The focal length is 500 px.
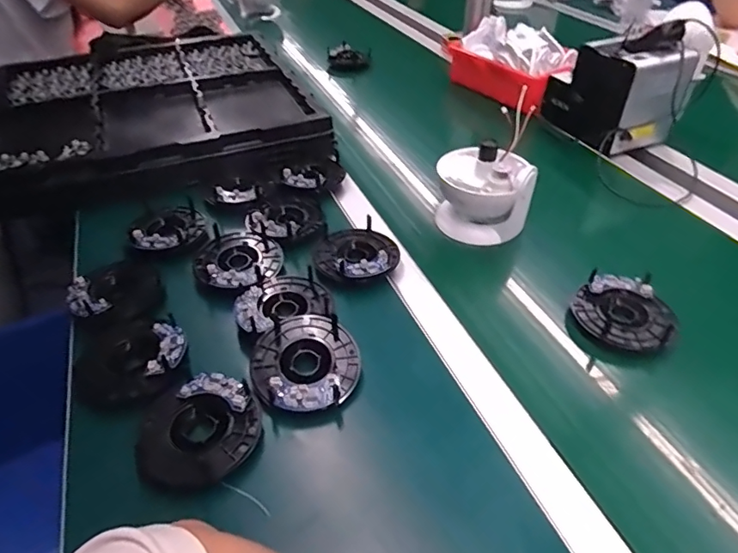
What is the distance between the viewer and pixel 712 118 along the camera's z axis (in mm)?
1544

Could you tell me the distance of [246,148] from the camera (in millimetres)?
773

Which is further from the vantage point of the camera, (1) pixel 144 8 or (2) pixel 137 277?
(1) pixel 144 8

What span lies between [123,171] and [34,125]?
23.7 cm

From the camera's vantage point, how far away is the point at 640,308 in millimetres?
545

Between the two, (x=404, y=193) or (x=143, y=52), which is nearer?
(x=404, y=193)

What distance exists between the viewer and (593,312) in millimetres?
540

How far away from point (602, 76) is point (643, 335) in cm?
45.9

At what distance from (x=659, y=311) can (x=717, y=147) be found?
135.0 centimetres

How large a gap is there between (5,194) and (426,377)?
62.6 cm

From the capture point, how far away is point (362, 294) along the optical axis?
56.1 centimetres

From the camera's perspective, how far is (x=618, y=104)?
783mm

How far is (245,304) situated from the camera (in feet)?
1.738

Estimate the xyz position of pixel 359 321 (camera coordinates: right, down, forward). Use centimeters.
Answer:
(-1.1, 4.9, 54.4)

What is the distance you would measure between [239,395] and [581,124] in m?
0.701

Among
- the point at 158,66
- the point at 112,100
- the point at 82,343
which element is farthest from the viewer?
the point at 158,66

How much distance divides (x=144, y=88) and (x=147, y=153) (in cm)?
27.3

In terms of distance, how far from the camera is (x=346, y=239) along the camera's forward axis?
631 millimetres

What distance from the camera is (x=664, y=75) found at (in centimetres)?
75.0

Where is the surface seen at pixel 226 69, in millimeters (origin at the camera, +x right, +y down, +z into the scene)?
(-287, -415, 1000)

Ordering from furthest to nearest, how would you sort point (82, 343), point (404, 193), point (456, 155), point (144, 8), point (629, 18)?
1. point (144, 8)
2. point (629, 18)
3. point (404, 193)
4. point (456, 155)
5. point (82, 343)

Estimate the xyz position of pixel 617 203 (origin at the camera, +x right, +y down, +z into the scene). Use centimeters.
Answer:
(42.5, -12.6, 87.4)

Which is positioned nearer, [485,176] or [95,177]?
[485,176]
